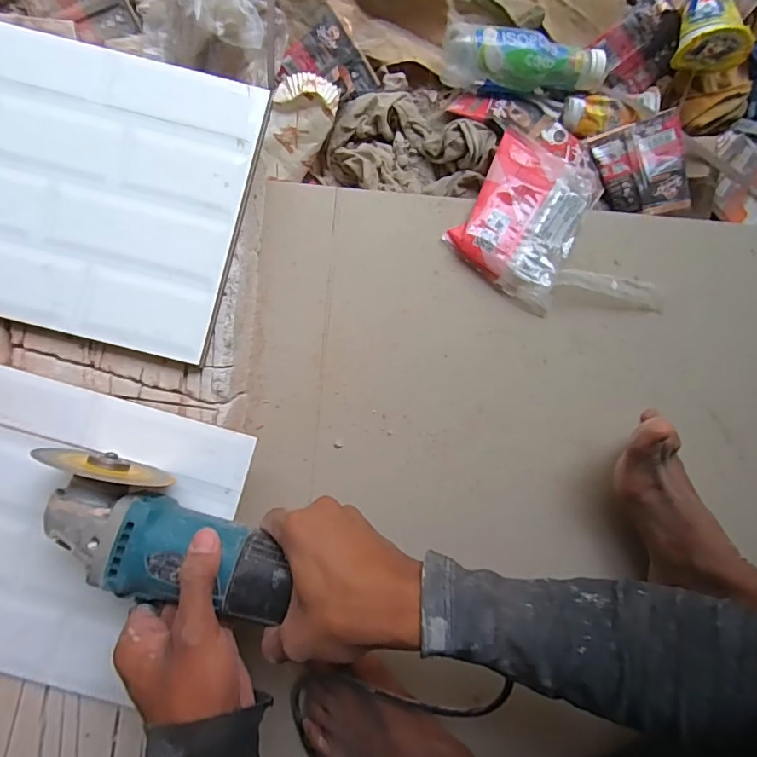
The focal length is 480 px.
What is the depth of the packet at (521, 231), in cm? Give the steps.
Edge pixels: (553, 152), (490, 282)
Actual span: about 15.2 cm
Apparent span = sqrt((553 - 490)^2 + (282 - 152)^2) = 144 px
Depth = focal length * actual span / apparent span = 480 * 15.2 / 144 = 50.7 cm
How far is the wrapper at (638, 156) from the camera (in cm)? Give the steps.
Edge pixels: (632, 123), (660, 215)
Actual span: about 11.0 cm
Apparent span = sqrt((660 - 632)^2 + (215 - 123)^2) = 96 px
Depth = focal length * actual span / apparent span = 480 * 11.0 / 96 = 55.0 cm
